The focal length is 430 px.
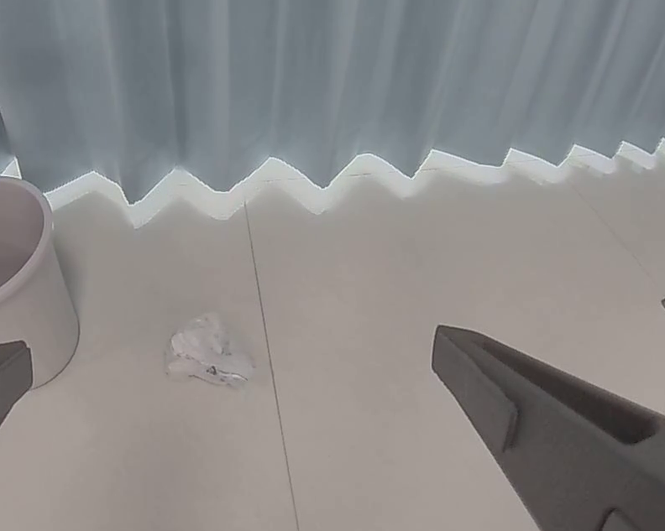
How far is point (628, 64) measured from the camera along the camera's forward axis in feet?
2.717

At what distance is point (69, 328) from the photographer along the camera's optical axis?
0.547m

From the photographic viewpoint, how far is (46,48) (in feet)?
1.808

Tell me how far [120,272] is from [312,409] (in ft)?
1.225

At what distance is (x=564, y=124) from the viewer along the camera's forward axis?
0.913 meters

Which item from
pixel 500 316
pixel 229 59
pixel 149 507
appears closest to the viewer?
pixel 149 507

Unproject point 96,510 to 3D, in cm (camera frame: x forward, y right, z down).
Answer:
(46.9, -26.3, 31.5)

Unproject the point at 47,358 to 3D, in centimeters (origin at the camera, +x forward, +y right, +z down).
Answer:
(51.3, -36.5, 14.4)

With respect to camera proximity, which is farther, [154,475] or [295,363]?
[295,363]

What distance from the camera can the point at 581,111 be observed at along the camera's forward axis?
884mm

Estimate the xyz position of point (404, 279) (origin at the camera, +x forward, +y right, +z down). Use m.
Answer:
(0.764, 0.122, 0.026)

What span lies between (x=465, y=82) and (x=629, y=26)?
395 mm

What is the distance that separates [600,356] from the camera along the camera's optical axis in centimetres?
70.5

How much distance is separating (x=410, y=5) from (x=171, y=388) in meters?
0.696

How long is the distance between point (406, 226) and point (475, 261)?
14.1cm

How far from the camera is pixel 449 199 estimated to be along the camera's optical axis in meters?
0.903

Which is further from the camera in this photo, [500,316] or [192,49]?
[500,316]

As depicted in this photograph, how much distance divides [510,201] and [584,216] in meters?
0.174

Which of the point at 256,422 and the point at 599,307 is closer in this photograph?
the point at 256,422

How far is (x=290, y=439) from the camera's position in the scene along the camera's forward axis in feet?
1.892

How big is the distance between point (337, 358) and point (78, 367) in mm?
372

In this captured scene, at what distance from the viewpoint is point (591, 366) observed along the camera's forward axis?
693mm

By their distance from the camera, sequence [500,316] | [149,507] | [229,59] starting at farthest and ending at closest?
[500,316]
[229,59]
[149,507]
